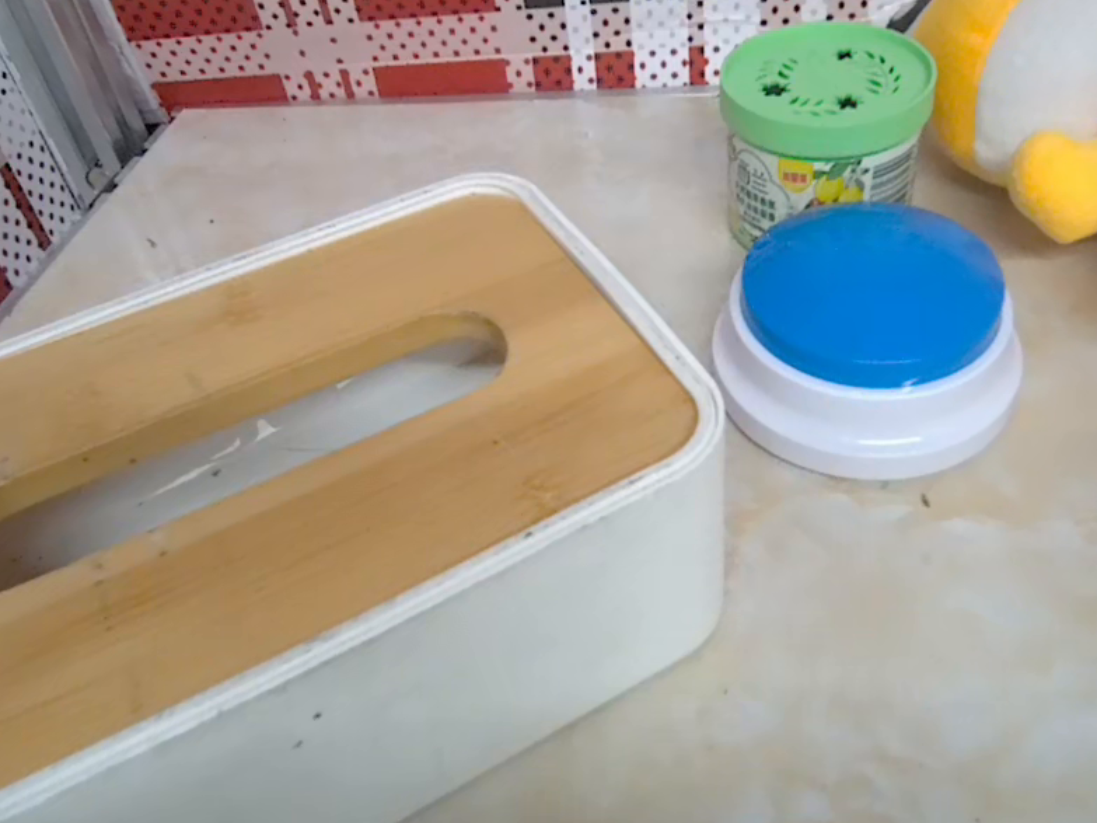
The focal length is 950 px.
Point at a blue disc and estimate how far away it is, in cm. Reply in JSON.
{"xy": [872, 283], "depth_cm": 26.4}
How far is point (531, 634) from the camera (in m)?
0.186
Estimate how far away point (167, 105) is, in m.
0.497
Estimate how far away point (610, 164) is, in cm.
38.5
